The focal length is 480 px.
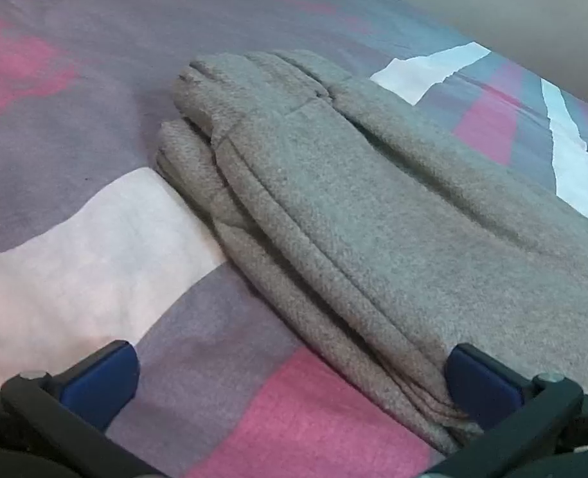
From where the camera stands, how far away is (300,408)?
0.435 ft

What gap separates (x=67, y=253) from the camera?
147 mm

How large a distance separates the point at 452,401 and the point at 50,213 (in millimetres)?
149

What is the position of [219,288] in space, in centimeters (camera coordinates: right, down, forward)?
(-2.5, 1.7, 16.2)

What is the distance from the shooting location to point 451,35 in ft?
3.23

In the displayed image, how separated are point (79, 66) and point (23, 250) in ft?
0.53

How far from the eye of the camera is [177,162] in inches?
7.60

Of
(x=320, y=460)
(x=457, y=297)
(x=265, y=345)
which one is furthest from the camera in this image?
(x=457, y=297)

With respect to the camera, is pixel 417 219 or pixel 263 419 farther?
pixel 417 219

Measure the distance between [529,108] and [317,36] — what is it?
332 millimetres

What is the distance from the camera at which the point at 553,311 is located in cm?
18.5

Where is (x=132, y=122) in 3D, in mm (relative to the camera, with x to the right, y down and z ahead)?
(-80, -58, 224)

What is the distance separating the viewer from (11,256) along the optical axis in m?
0.14

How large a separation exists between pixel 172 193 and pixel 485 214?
146mm

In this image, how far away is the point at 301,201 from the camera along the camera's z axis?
17.3 cm

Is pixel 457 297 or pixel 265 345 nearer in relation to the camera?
pixel 265 345

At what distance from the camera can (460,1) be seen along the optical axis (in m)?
1.46

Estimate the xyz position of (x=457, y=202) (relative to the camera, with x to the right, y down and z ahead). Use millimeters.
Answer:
(80, -18, 226)

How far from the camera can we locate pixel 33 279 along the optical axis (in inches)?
5.26

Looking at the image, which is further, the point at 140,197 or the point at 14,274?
the point at 140,197

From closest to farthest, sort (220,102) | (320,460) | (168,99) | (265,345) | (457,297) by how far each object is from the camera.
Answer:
(320,460) → (265,345) → (457,297) → (220,102) → (168,99)

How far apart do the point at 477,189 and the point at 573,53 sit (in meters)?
1.58
